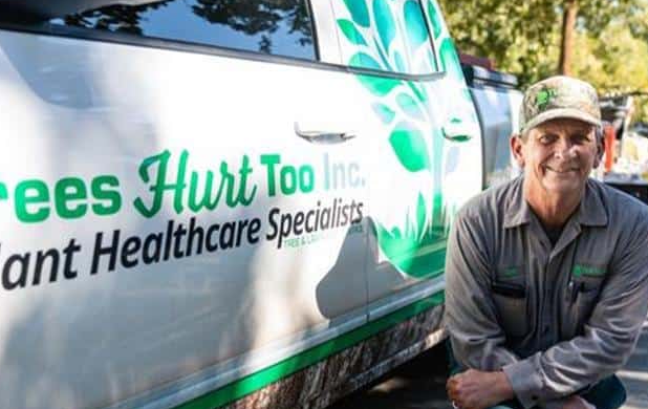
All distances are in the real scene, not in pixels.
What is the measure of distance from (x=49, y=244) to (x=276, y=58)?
97cm

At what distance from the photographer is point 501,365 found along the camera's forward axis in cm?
230

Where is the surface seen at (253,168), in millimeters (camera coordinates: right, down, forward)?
(-173, -88, 2066)

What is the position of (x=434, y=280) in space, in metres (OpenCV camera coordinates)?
(0.43, 0.29, 3.28)

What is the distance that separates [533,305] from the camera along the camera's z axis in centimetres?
236

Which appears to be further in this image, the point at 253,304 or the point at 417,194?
the point at 417,194

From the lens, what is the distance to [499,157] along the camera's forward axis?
3.94 m

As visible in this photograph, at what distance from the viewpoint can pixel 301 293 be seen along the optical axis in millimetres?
2344

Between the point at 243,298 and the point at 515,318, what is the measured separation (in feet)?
2.62

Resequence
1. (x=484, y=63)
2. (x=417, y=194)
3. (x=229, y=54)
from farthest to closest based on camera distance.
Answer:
(x=484, y=63) > (x=417, y=194) > (x=229, y=54)

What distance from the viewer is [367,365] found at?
9.34 ft

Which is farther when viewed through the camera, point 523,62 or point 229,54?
point 523,62

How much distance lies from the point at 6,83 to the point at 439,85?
220 centimetres

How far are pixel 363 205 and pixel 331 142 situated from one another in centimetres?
29

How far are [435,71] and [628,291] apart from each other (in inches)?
56.3

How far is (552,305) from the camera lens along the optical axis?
2.35m

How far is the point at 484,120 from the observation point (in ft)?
12.4

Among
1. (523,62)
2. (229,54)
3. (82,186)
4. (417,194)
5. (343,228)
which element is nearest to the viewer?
(82,186)

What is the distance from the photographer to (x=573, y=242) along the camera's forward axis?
2317 mm

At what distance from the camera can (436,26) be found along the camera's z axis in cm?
366

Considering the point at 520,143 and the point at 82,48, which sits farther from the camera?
the point at 520,143

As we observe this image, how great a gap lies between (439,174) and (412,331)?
592 mm

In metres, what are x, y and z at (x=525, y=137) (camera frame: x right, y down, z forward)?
(0.55, -0.18, 2.34)
